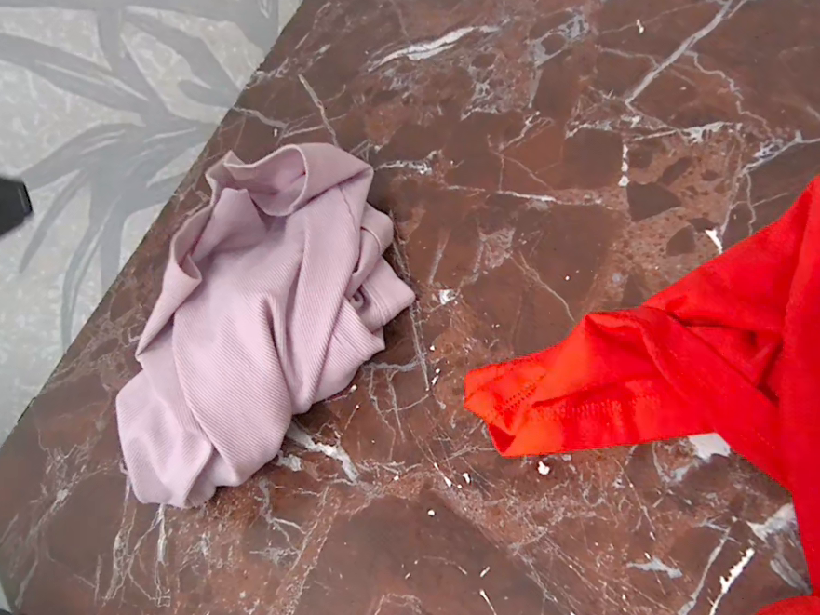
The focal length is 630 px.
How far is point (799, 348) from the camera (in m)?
0.250
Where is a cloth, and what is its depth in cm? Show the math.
Position in the image: (282, 289)
Endpoints: (174, 503), (350, 156)
Size in the image = √((350 - 174)² + (503 - 156)²) = 389 px
Actual size ≈ 24.4 cm
Depth = focal length × actual size / size in the image = 630 × 24.4 / 389 = 39.5 cm
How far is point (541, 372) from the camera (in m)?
0.318
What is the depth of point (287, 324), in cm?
38.6
